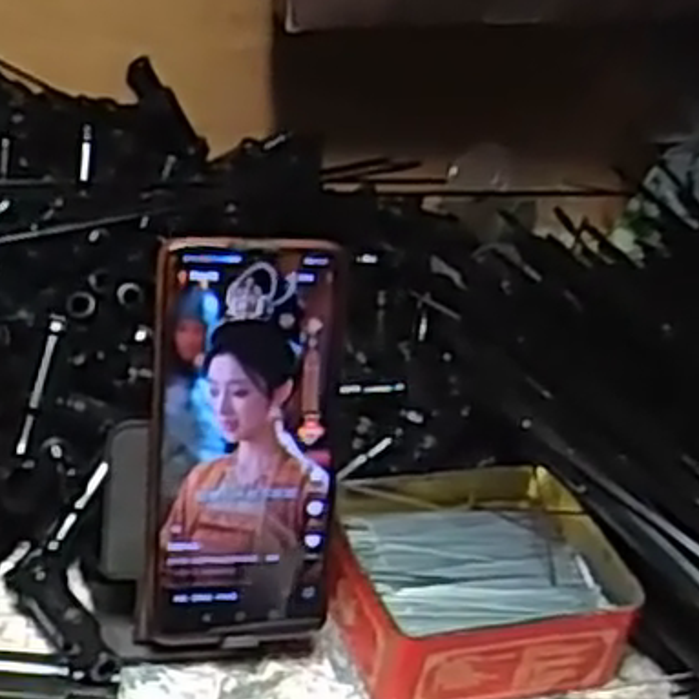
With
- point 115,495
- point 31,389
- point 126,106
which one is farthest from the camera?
point 126,106

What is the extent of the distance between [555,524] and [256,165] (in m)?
0.276

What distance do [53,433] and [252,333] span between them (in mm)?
119

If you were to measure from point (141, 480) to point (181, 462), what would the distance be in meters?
0.020

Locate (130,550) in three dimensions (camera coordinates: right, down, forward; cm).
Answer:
(-9.1, 8.3, 50.8)

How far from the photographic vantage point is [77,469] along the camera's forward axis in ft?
1.820

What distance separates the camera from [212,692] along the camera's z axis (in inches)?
20.42

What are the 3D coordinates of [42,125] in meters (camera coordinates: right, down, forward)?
(-0.173, -0.127, 0.699)

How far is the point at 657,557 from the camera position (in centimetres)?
55.4

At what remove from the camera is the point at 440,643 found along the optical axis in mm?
506

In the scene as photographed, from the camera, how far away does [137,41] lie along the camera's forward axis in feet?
2.349

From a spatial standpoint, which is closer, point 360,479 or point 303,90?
point 360,479

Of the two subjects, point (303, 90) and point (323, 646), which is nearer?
point (323, 646)

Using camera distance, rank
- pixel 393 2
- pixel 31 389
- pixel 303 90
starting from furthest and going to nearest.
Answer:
1. pixel 303 90
2. pixel 393 2
3. pixel 31 389

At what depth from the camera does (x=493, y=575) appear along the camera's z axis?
577mm

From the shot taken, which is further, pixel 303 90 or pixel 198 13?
pixel 303 90

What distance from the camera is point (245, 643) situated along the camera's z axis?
0.523 m

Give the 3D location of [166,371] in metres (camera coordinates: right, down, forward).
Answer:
(-0.073, 0.009, 0.491)

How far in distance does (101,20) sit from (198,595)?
0.353 meters

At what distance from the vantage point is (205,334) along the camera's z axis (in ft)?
1.621

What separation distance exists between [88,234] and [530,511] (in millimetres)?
262

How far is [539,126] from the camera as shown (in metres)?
0.803

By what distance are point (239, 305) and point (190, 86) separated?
279mm
